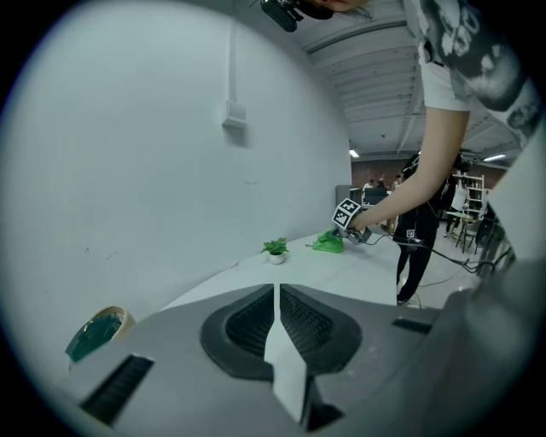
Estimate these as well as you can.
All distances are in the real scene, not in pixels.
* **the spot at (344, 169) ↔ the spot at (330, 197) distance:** 0.637 metres
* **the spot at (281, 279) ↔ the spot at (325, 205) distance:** 0.870 metres
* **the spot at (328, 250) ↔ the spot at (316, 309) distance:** 0.531 metres
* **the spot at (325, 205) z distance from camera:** 1.083 metres
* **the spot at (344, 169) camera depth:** 1.469 metres
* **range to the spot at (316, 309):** 0.061 metres
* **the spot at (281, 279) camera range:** 0.395 metres
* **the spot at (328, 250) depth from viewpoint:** 0.538 metres
